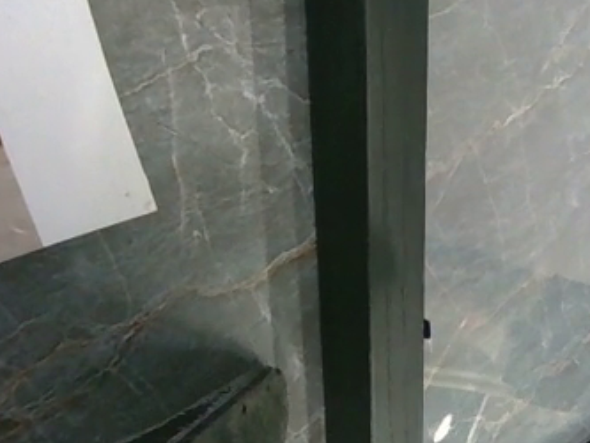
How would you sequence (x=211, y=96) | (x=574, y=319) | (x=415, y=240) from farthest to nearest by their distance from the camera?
1. (x=574, y=319)
2. (x=415, y=240)
3. (x=211, y=96)

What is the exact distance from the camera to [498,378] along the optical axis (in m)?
0.20

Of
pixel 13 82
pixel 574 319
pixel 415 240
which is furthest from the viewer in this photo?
pixel 574 319

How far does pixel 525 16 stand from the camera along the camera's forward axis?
173 millimetres

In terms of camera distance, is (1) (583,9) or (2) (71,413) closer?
(2) (71,413)

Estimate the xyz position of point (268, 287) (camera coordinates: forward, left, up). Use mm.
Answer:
(149, 4, -13)

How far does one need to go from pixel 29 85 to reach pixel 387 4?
0.06m

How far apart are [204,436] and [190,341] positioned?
0.03 m

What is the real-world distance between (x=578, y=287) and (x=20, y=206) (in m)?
0.16

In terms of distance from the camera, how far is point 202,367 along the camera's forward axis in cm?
14.5

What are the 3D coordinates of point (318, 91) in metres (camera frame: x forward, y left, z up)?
(0.142, -0.005, 0.023)

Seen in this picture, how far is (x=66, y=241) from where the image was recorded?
125mm

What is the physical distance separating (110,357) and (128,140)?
0.04 meters

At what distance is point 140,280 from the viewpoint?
134 millimetres

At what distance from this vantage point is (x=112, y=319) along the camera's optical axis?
5.21 inches

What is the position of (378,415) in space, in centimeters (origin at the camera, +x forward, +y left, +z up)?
(15.8, -1.7, -4.0)

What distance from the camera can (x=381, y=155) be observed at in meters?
0.14

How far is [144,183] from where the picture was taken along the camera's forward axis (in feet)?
0.40

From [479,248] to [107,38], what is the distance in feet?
0.33

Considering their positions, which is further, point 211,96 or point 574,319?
point 574,319

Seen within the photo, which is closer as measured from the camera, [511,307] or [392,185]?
[392,185]

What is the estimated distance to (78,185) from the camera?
11.8 centimetres
